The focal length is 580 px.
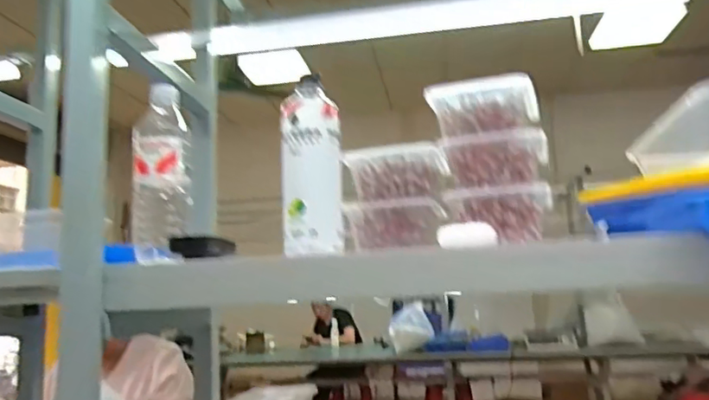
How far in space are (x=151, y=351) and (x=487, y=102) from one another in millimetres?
1278

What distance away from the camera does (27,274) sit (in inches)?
33.48

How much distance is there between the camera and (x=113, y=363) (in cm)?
158.1

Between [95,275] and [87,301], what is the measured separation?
0.028m

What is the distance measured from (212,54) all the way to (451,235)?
2.000 feet

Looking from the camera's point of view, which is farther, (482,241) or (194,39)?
(194,39)

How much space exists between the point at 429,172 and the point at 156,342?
3.957ft

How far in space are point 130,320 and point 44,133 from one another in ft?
1.881

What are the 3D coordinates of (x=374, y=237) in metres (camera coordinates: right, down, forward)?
(0.025, 0.047, 0.724)

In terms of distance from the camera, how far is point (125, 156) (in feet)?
2.290

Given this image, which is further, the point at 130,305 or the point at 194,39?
the point at 194,39

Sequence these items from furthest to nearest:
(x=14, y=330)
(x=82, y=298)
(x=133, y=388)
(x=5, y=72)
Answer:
1. (x=133, y=388)
2. (x=5, y=72)
3. (x=14, y=330)
4. (x=82, y=298)

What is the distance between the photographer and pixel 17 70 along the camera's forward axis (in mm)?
1389

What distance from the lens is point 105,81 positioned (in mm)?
660

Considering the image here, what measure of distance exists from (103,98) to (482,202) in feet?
1.487

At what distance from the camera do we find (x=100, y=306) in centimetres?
62.1

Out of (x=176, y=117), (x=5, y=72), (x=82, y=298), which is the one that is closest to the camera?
(x=82, y=298)

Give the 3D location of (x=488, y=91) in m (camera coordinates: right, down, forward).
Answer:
(0.153, -0.124, 0.661)

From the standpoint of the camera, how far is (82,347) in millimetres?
606

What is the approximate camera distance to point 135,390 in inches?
60.09

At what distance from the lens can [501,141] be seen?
0.670m

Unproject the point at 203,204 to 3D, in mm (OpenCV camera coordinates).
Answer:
(-260, 8, 995)

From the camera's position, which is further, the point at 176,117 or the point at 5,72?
the point at 5,72
